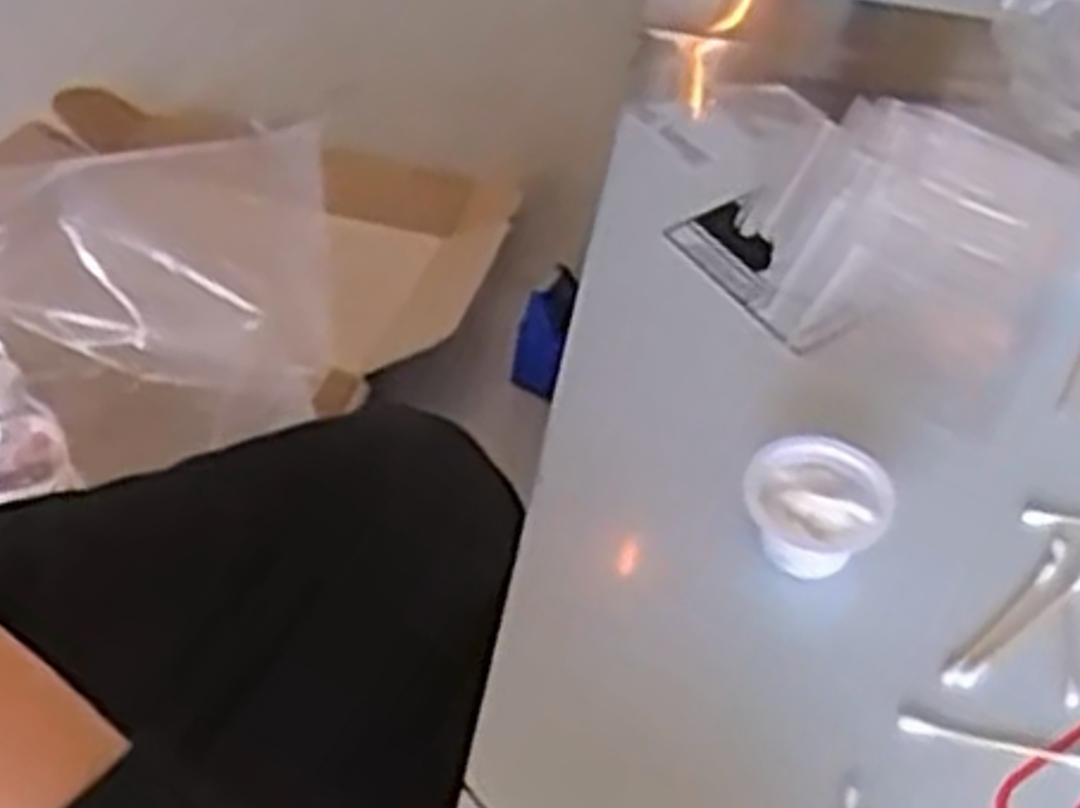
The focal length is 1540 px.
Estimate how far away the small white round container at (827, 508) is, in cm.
57.0
